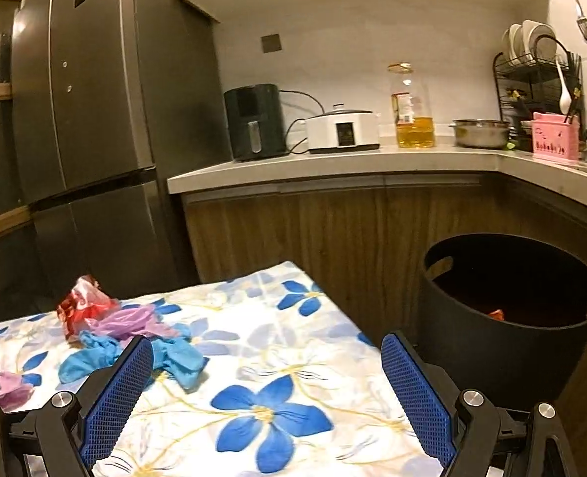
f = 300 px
Out of the point at (59, 269) and the point at (73, 144), which is closer in?
Answer:
the point at (73, 144)
Please report the distance between the lens and the point at (180, 336). (in centimeters) No need to be exact. Write numbers in words.
Answer:
twenty-eight centimetres
For this image, determine the depth of the point at (445, 88). (in centimeters) No need to be exact. Write numbers in words.
Answer:
one hundred eleven centimetres
